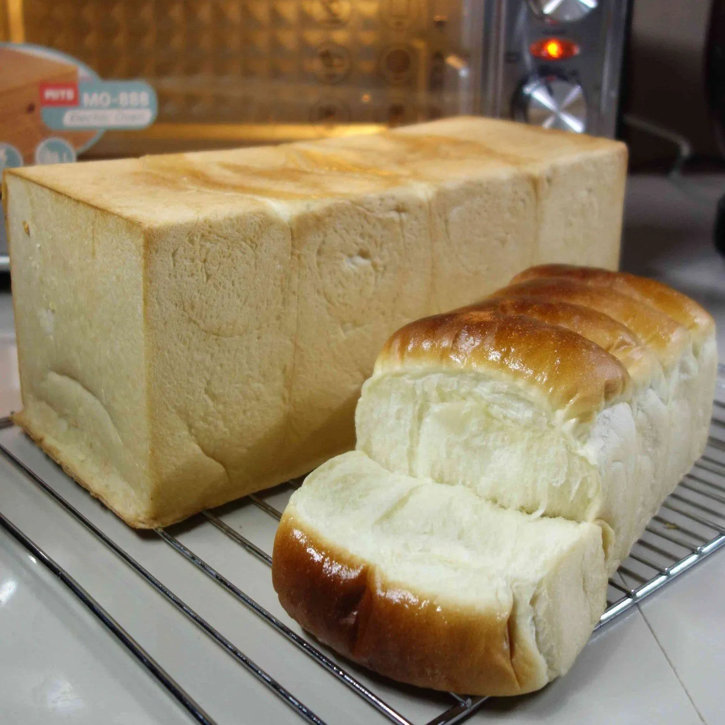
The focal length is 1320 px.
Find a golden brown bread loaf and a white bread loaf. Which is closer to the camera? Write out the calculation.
Golden brown bread loaf: pixel (269, 292), depth ≈ 52.9 cm
White bread loaf: pixel (501, 475), depth ≈ 46.8 cm
Depths: 46.8 < 52.9
Closer to the camera: white bread loaf
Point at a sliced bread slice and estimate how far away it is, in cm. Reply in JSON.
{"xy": [438, 578], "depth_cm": 43.3}
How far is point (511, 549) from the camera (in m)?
0.440
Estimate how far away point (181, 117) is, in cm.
70.7
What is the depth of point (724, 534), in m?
0.513
